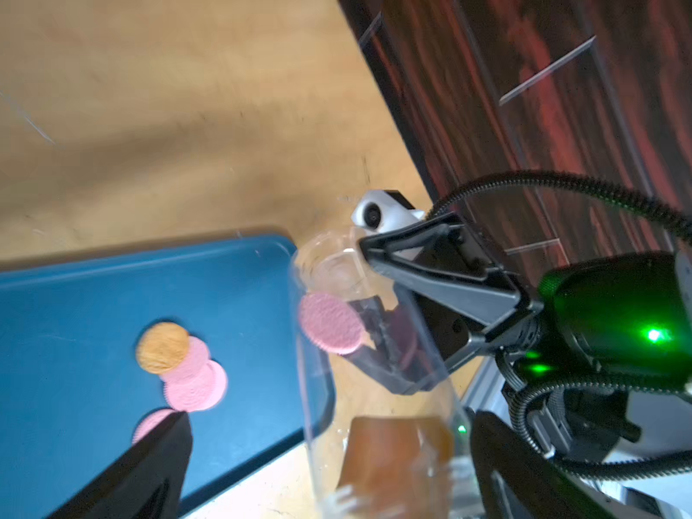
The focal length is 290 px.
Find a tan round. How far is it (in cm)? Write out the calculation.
Location: (163, 343)
Edge pixels: (141, 337), (183, 358)
Size in the image = sqrt((183 - 141)^2 + (358 - 337)^2) = 47 px
True size: about 4.0 cm
Depth = focal length * true size / size in the image = 290 * 4.0 / 47 = 24.7 cm
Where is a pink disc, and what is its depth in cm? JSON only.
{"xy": [189, 368], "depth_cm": 27.4}
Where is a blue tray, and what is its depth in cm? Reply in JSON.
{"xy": [30, 392], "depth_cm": 22.1}
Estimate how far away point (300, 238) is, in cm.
37.6
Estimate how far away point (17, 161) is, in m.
0.24
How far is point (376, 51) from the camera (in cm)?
52.0
